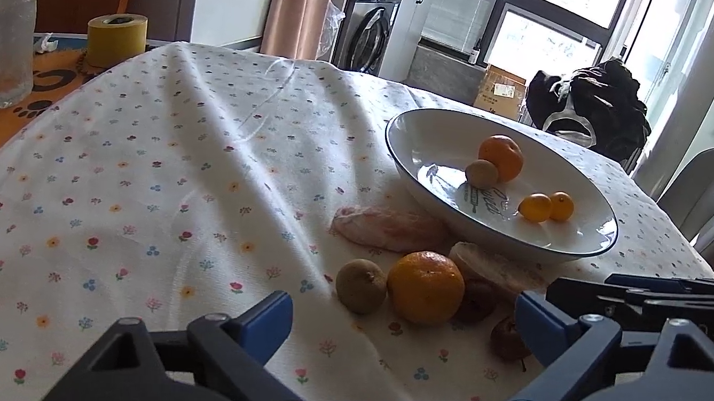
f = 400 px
Which fits the blank to make this true, farther from or closer to: 'the yellow tape roll is ___ the camera than the kiwi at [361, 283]'? Answer: Farther from
If a person described the yellow tape roll as being to the left of the kiwi here, did they get it right? Answer: Yes
In pixel coordinates, is x of the small orange fruit at [563, 203] minus x of the kiwi positive or negative? Answer: Positive
With scissors working down from the picture's top, which of the kiwi or the small orange fruit at [563, 203] do they reach first? Answer: The small orange fruit
If objects were handed over in order from the top of the image to the bottom, which of the kiwi or the yellow tape roll would be handed over last? Answer: The kiwi
If the camera's near clipping plane were pushed steadily outward, which of the kiwi or the small orange fruit at [563, 203] would get clipped first? Answer: The kiwi
